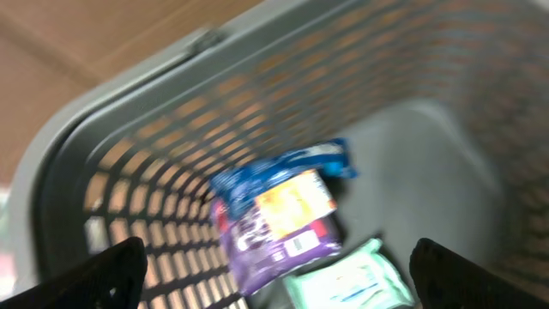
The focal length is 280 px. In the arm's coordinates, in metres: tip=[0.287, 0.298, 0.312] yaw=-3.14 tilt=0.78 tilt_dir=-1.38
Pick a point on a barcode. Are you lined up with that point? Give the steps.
Barcode: pixel (304, 241)
Spot straight below the gripper: (313, 247)
Error right in the image ~ -0.010 m
Error up in the image ~ 0.007 m
Image right, in the arm's axes = (cos(yaw), sin(yaw)) = (cos(-3.14), sin(-3.14)) = (-1.000, -0.002)
Image up, in the arm's axes = (-sin(yaw), cos(yaw)) = (0.002, -1.000)
Move = error right * image right + error up * image up = -0.010 * (-1.000, -0.002) + 0.007 * (0.002, -1.000) = (0.010, -0.007) m
Goal = tip + move = (0.287, 0.298) + (0.010, -0.007) = (0.297, 0.291) m
Length of the move = sqrt(0.010**2 + (-0.007)**2) = 0.012 m
Lined up (within 0.02 m)? 0.012 < 0.02, so yes
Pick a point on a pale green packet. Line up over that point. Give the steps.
Pale green packet: pixel (358, 283)
Spot straight below the gripper: (313, 247)
Error right in the image ~ 0.051 m
Error up in the image ~ -0.039 m
Image right, in the arm's axes = (cos(yaw), sin(yaw)) = (cos(-3.14), sin(-3.14)) = (-1.000, -0.002)
Image up, in the arm's axes = (-sin(yaw), cos(yaw)) = (0.002, -1.000)
Move = error right * image right + error up * image up = 0.051 * (-1.000, -0.002) + (-0.039) * (0.002, -1.000) = (-0.051, 0.039) m
Goal = tip + move = (0.287, 0.298) + (-0.051, 0.039) = (0.236, 0.337) m
Length of the move = sqrt((-0.051)**2 + 0.039**2) = 0.064 m
Lined up to begin with (within 0.02 m)? 0.064 >= 0.02, so no
